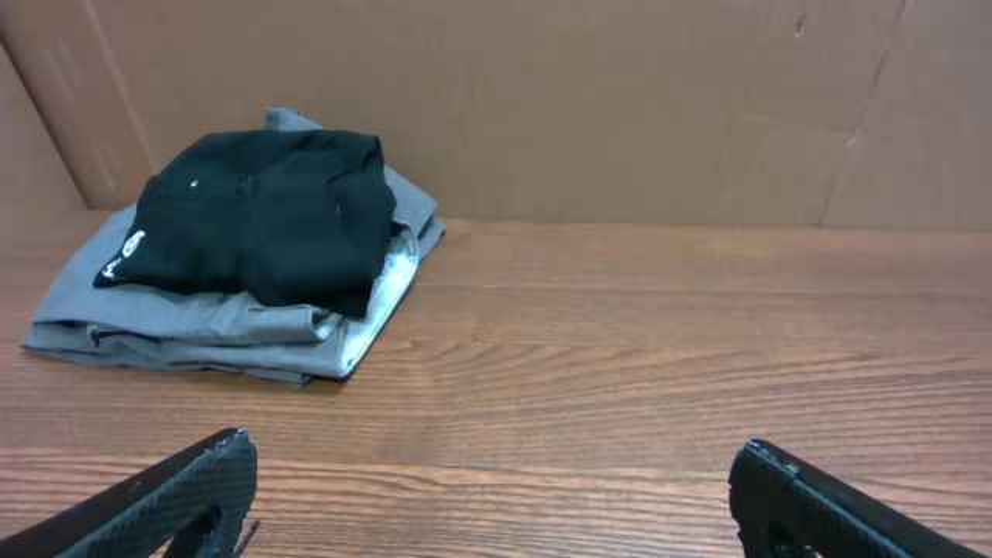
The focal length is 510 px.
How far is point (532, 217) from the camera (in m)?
0.616
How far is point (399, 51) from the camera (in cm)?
51.9
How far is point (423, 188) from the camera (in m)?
0.600
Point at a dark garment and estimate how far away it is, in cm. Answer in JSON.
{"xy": [264, 219], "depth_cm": 37.6}
